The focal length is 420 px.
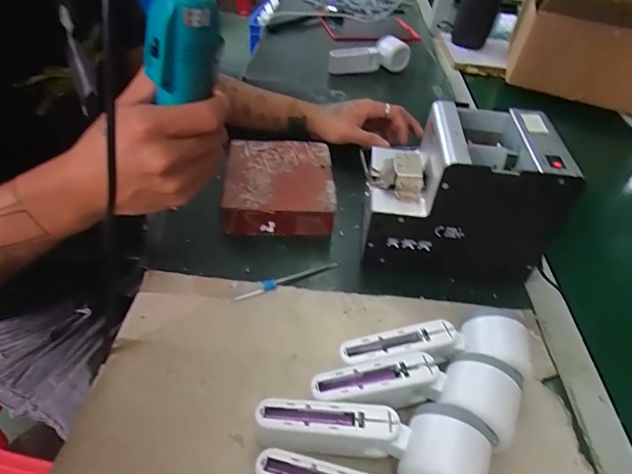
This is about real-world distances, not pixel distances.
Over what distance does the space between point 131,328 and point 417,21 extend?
42.54 inches

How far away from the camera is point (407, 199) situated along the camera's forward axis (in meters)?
0.438

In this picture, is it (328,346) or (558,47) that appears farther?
(558,47)

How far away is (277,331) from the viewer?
1.303 ft

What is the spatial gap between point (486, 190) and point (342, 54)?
1.785 ft

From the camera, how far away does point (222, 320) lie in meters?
0.402

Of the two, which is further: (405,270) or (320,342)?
(405,270)

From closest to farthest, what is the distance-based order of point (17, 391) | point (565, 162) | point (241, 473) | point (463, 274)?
point (241, 473), point (565, 162), point (463, 274), point (17, 391)

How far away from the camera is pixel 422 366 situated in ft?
1.125

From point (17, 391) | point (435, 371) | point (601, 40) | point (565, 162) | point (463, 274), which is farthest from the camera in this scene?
point (601, 40)

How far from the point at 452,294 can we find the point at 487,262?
55mm

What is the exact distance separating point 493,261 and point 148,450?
358 mm

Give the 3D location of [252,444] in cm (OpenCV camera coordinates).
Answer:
(-4.8, 15.8, 32.2)

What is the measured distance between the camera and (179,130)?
30.3 cm

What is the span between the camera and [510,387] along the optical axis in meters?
0.326

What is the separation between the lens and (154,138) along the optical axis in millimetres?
301

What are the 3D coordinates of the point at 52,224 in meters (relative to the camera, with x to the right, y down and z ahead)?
(-0.205, -0.009, 0.328)

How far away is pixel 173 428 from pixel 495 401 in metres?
0.250

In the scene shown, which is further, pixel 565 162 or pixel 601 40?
pixel 601 40

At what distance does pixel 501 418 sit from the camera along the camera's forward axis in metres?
0.319

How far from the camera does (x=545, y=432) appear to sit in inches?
13.78

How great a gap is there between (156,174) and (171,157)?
0.017m

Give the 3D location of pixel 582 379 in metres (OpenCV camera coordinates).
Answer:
(0.243, 0.130, 0.384)
